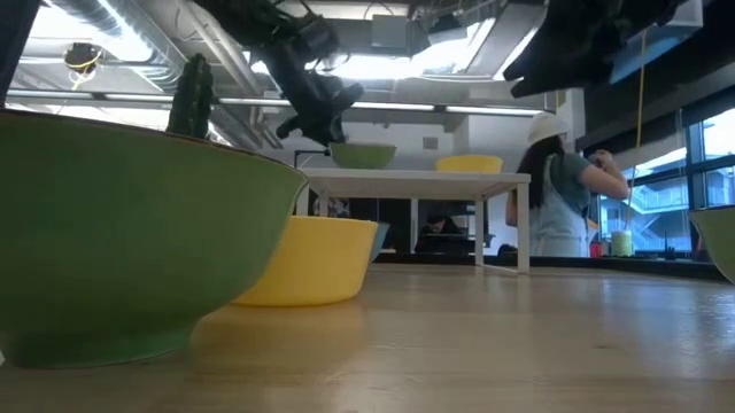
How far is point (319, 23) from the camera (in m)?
0.625
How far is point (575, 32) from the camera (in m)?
0.322
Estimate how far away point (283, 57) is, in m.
0.582
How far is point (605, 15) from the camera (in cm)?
28.4
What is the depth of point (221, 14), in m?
0.550
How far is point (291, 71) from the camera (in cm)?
59.1
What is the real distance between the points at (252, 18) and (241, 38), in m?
0.043
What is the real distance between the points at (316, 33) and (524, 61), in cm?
37.9
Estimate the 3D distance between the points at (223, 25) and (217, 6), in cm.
3.6
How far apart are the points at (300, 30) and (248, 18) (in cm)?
9.0
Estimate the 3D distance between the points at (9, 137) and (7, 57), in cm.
8.9
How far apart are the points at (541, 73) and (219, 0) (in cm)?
44.8
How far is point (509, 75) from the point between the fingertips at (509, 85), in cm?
2.8
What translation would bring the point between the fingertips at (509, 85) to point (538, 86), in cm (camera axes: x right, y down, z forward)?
3.4, -0.2, 0.9
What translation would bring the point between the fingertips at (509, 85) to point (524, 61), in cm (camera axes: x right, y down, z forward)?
0.0, -1.1, -3.7
